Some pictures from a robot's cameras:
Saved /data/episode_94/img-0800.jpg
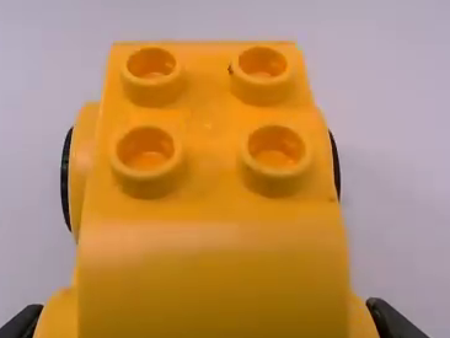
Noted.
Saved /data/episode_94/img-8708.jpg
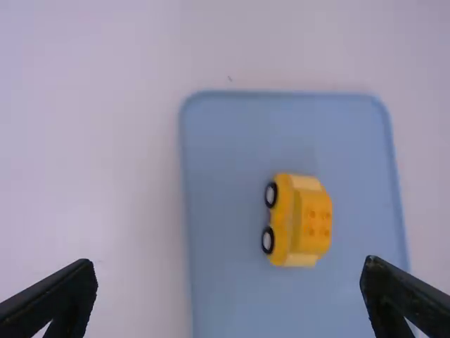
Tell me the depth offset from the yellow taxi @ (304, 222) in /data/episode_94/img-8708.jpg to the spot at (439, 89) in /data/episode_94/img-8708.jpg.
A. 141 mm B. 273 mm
A.

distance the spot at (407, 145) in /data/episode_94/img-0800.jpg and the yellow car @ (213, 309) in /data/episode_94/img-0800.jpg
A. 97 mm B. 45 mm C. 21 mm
A.

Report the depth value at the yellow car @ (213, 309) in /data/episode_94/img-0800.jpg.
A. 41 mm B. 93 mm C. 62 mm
C.

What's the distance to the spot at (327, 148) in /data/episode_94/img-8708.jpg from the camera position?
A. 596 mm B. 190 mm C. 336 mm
C.

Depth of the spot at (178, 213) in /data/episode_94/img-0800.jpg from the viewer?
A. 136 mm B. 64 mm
B.

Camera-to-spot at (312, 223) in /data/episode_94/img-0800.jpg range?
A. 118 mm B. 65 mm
B.

